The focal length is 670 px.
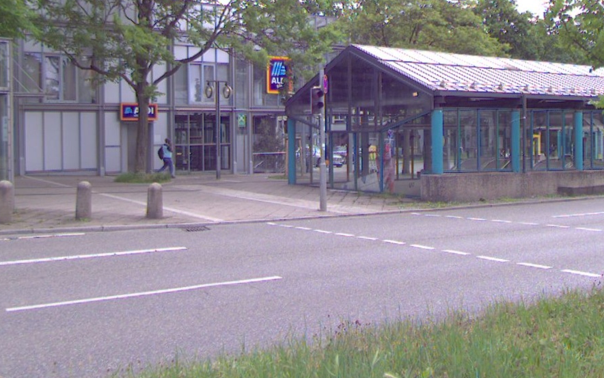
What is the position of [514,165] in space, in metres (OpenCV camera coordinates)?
(6.57, -0.71, 20.78)

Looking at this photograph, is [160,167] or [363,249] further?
[160,167]

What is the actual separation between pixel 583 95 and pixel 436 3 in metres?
31.9

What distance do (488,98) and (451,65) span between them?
5.24 feet

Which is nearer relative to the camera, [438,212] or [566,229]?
[566,229]

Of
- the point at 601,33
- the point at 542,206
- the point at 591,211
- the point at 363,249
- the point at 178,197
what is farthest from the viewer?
the point at 178,197

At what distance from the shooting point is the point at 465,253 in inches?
365

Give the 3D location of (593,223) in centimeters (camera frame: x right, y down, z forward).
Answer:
(545, 60, 1260)

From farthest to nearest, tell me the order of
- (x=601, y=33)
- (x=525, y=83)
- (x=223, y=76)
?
(x=223, y=76) > (x=525, y=83) > (x=601, y=33)

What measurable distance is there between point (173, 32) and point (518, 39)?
4803 cm

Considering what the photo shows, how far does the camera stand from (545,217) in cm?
1401

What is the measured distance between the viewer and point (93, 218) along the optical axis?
43.7 ft

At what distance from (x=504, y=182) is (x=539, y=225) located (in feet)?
27.3

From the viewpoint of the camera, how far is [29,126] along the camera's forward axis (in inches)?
1093

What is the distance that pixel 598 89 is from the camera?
4801mm

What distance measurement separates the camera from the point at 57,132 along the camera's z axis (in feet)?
93.4

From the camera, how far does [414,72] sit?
19.3 meters

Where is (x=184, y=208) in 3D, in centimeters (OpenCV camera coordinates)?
(-267, 41, 1534)

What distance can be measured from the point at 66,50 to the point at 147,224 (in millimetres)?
13060

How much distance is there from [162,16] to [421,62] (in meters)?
10.6

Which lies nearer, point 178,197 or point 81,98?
point 178,197

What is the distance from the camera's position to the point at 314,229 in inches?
476

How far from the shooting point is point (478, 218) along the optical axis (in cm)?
1376
